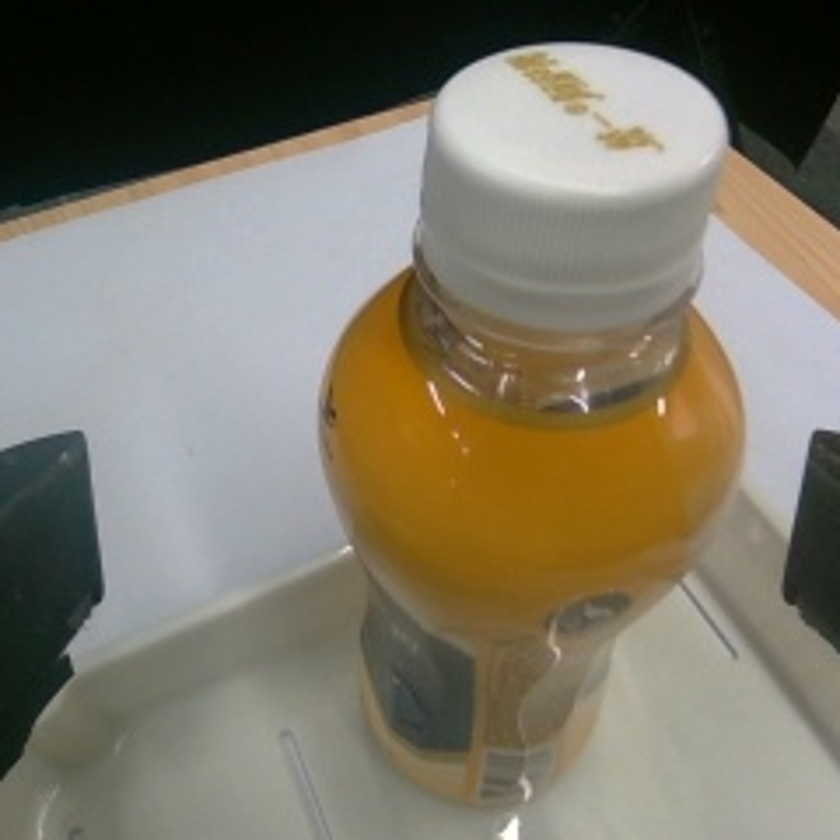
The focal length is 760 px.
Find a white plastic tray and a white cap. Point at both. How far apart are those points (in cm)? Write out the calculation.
White plastic tray: pixel (201, 743), depth ~ 19.8 cm
White cap: pixel (575, 131), depth ~ 7.5 cm
Gap across the image ~ 13.1 cm
Depth gap = 19.8 - 7.5 = 12.3 cm
Straight-line distance = sqrt(gap across the image**2 + depth gap**2) = sqrt(13.1**2 + 12.3**2) = 18.0 cm
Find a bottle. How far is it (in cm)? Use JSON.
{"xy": [533, 414], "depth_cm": 9.0}
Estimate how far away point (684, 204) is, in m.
0.07
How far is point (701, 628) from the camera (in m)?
0.21
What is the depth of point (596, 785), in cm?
18.9
